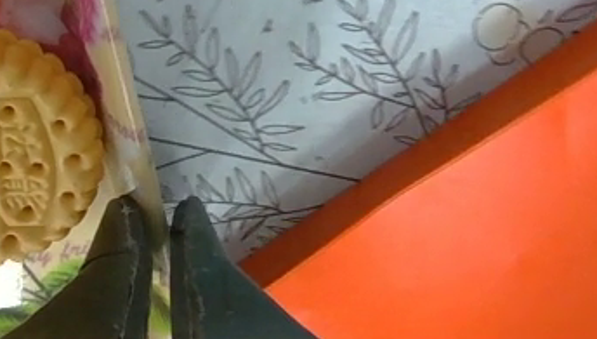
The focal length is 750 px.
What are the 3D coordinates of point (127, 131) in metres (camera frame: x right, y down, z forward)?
(-0.030, -0.007, 0.130)

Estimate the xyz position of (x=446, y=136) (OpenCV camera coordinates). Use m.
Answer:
(0.028, -0.007, 0.155)

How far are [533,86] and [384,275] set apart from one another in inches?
2.12

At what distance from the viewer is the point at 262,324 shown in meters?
0.086

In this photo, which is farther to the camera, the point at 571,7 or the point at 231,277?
the point at 571,7

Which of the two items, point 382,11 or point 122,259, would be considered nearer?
point 122,259

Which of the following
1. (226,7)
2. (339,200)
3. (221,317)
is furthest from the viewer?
(339,200)

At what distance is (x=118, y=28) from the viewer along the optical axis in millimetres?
119

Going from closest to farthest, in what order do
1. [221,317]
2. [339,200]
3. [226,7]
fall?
[221,317] < [226,7] < [339,200]

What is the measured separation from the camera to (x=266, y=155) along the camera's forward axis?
151mm

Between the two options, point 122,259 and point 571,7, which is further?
point 571,7

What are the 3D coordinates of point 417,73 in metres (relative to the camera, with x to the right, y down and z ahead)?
(0.022, -0.018, 0.148)

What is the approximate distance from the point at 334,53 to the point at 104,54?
0.043m

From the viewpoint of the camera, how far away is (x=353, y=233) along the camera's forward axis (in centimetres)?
16.8

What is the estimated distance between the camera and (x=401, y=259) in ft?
0.577

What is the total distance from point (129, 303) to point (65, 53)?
58 mm

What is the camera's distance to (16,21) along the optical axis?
125 mm

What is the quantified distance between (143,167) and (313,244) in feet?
0.144

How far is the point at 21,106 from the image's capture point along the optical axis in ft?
0.402

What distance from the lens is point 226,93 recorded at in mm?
141

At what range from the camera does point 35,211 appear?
13.2cm

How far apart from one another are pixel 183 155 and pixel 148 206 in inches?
0.67

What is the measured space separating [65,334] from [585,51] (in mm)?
113
